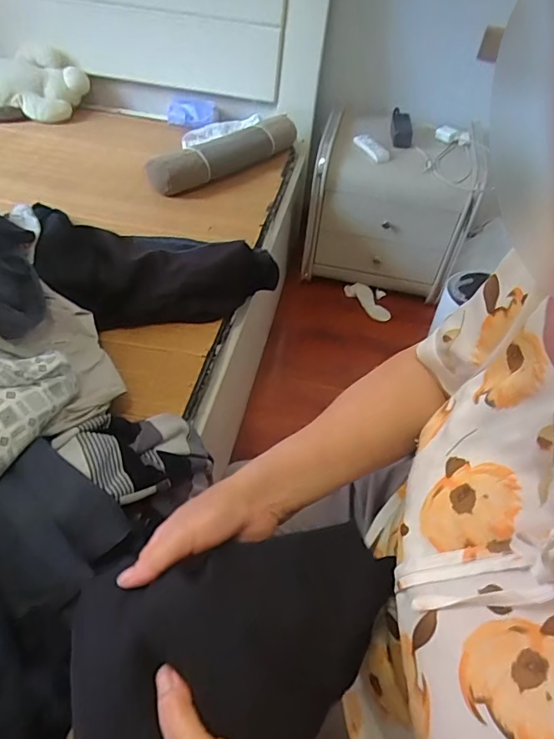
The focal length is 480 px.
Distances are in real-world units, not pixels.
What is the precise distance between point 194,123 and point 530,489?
5.137ft

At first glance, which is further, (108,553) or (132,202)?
(132,202)

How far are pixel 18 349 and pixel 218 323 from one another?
34.9cm

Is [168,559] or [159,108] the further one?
[159,108]

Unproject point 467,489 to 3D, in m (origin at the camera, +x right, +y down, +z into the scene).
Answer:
(0.125, 0.078, 0.315)

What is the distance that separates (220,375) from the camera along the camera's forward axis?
2.997ft

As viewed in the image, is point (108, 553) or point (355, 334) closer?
point (108, 553)

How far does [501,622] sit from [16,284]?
76.8 centimetres

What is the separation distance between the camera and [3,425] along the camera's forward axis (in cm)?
58.7

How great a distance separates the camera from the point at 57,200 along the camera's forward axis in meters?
1.26

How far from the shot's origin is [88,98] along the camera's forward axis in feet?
5.61

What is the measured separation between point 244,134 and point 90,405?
3.241ft

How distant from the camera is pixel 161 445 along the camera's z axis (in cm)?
71.0

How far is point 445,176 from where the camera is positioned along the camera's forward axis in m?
1.42

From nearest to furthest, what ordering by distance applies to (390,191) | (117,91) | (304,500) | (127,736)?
1. (127,736)
2. (304,500)
3. (390,191)
4. (117,91)

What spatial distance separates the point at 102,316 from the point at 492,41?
1.51 meters

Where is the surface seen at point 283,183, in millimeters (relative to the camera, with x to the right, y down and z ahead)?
(19, -552, 1428)

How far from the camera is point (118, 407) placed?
77.9 centimetres

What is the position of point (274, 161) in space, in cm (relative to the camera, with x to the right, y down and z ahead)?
(-0.9, -61.4, 142.2)

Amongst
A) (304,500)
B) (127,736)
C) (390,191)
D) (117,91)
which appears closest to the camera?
(127,736)

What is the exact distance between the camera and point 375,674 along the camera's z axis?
1.319 feet

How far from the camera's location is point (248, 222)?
4.597 feet

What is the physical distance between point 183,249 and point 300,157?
2.241 feet
